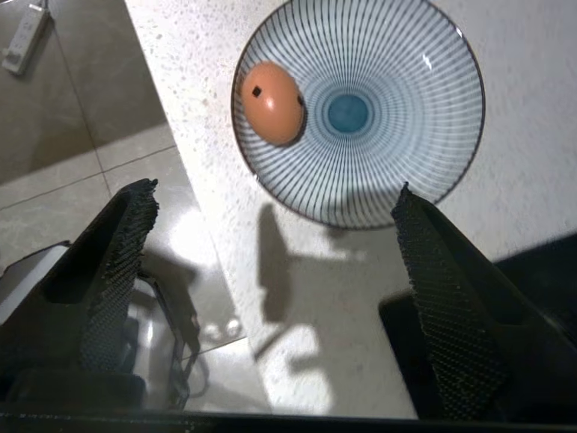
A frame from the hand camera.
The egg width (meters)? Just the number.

0.040

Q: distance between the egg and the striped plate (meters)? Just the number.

0.130

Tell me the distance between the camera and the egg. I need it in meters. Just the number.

0.261

